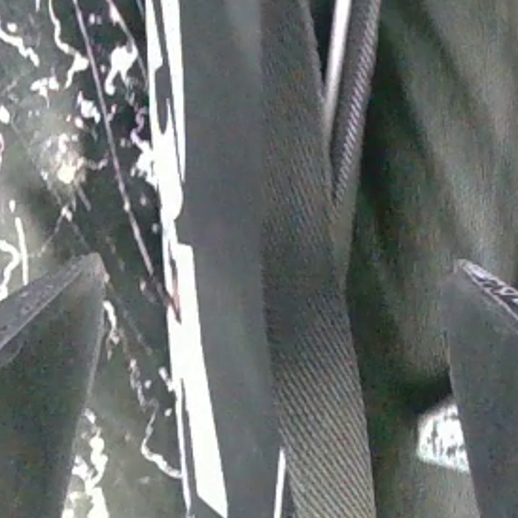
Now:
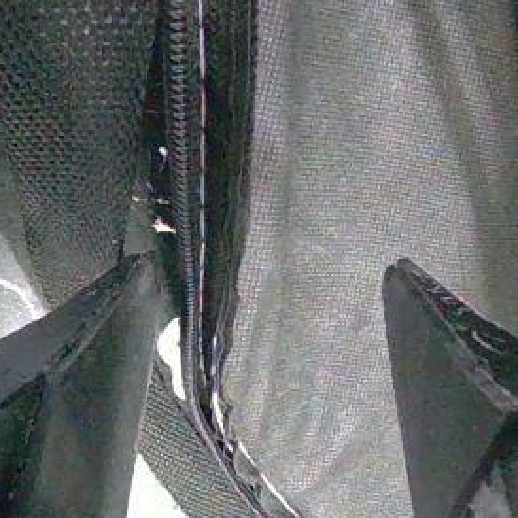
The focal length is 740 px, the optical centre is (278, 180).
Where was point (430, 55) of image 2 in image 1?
hidden
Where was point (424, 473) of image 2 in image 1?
on the gripper
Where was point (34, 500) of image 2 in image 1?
on the gripper
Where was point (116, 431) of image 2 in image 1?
on the gripper
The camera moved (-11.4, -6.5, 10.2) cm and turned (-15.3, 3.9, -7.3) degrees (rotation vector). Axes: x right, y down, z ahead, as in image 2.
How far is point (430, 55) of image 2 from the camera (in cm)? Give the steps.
In image 1: hidden, so can't triangulate
Depth by eye ~ 21.6 cm
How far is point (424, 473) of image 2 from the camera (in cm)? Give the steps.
In image 1: it moves with the camera, so can't triangulate
Depth by eye ~ 11.8 cm
